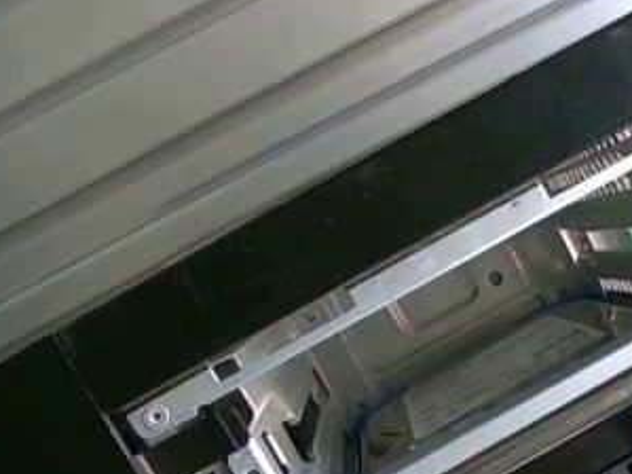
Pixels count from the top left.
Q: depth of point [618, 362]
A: 18.0 cm
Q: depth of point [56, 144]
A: 34.6 cm
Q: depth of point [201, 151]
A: 34.3 cm
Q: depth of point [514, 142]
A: 16.1 cm
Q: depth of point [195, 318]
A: 16.4 cm
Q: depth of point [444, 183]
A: 16.2 cm
